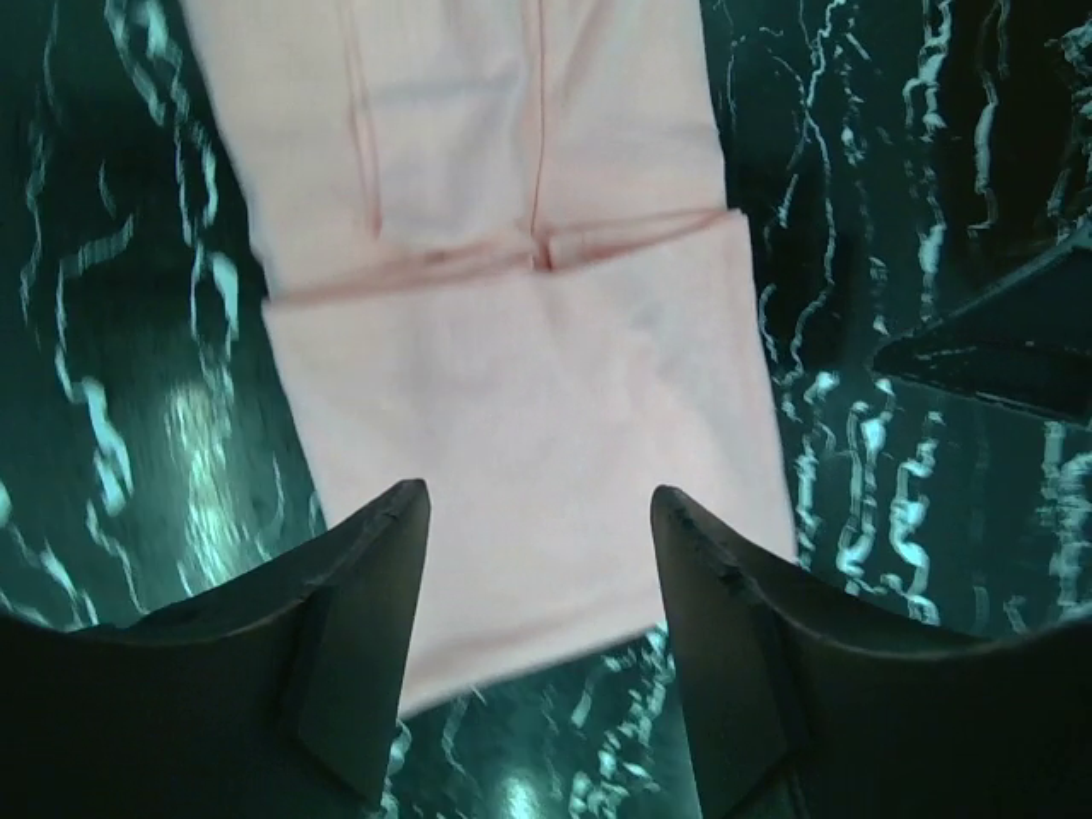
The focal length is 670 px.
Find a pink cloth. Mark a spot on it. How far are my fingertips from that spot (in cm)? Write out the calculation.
Where the fingertips would meet: pixel (539, 502), depth ≈ 14.9 cm
Pink cloth: pixel (502, 248), depth ≈ 28.6 cm
Forward = object depth − fingertip depth = 28.6 − 14.9 = 13.7 cm
Right of the fingertips ≈ -1.8 cm
Down from the fingertips ≈ -9.1 cm
Total distance = √(forward² + right² + down²) = √(13.7² + (-1.8)² + (-9.1)²) = 16.5 cm
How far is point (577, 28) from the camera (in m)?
0.293
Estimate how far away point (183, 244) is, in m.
0.272
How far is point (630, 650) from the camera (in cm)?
36.4
